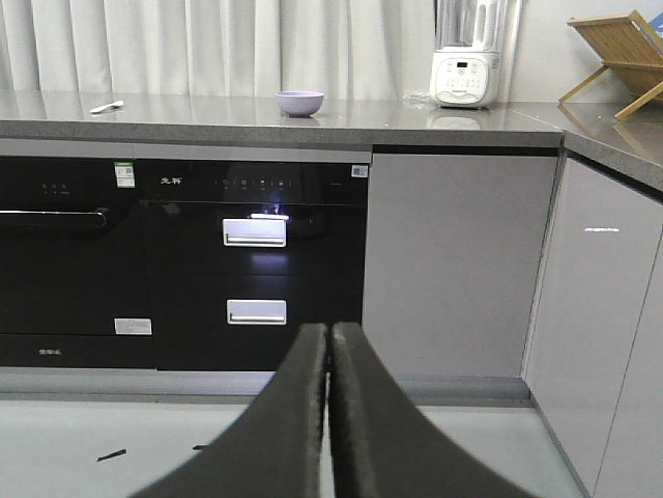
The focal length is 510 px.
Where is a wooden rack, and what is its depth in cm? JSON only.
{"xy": [616, 47], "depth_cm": 151.0}
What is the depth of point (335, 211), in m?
1.322
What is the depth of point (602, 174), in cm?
108.1
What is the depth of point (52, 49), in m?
1.776
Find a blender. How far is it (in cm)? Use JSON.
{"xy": [471, 53], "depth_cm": 151.6}
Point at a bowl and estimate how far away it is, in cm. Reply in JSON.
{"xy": [298, 102], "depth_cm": 132.3}
